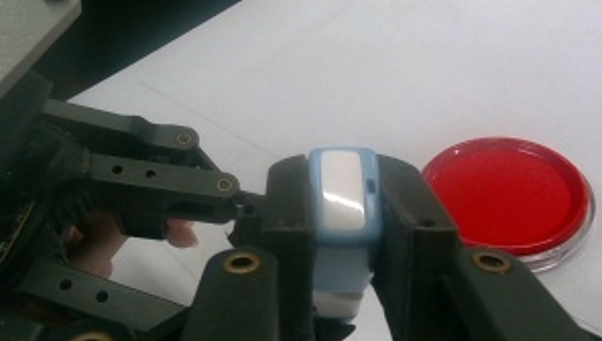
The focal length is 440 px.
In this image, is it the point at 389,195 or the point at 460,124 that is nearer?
the point at 389,195

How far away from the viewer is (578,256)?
0.194 m

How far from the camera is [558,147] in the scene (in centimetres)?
24.3

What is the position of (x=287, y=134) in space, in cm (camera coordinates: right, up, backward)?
(-0.9, 2.5, -31.6)

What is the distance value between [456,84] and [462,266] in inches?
10.43

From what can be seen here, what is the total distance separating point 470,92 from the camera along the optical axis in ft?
0.975

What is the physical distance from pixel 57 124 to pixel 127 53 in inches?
18.80

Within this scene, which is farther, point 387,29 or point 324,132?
point 387,29

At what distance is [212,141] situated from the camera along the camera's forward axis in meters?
0.334

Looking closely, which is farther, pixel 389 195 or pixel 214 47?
pixel 214 47

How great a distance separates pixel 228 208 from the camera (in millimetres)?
144

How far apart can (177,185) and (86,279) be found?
37 mm

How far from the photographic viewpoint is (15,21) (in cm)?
8.5

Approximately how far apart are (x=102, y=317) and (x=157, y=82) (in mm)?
354

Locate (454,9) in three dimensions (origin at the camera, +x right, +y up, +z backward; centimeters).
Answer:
(13.6, 14.3, -38.9)

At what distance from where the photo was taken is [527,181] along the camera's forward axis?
21.5cm

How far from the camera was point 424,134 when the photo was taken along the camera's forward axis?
279 millimetres

